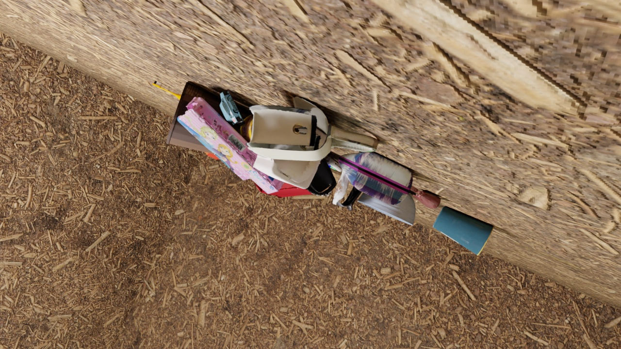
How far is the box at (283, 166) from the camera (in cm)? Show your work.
Edge pixels: (256, 153), (315, 174)
Physical size ≈ 10.5 cm
Size in pixels = √((315 − 256)² + (174 − 153)²) = 63 px
Focal length ≈ 450 px
Distance from the camera = focal length × physical size ÷ size in pixels = 450 × 10.5 ÷ 63 = 75.0 cm
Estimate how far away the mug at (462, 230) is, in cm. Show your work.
Edge pixels: (437, 215), (486, 241)
Physical size ≈ 13.2 cm
Size in pixels = √((486 − 437)² + (241 − 215)²) = 55 px
Distance from the camera = focal length × physical size ÷ size in pixels = 450 × 13.2 ÷ 55 = 108.0 cm
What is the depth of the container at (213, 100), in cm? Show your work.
Edge pixels: (182, 90), (251, 114)
Physical size ≈ 15.1 cm
Size in pixels = √((251 − 182)² + (114 − 90)²) = 73 px
Distance from the camera = focal length × physical size ÷ size in pixels = 450 × 15.1 ÷ 73 = 93.1 cm
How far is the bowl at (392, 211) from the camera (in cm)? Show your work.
Edge pixels: (360, 195), (414, 218)
Physical size ≈ 14.8 cm
Size in pixels = √((414 − 360)² + (218 − 195)²) = 59 px
Distance from the camera = focal length × physical size ÷ size in pixels = 450 × 14.8 ÷ 59 = 112.9 cm
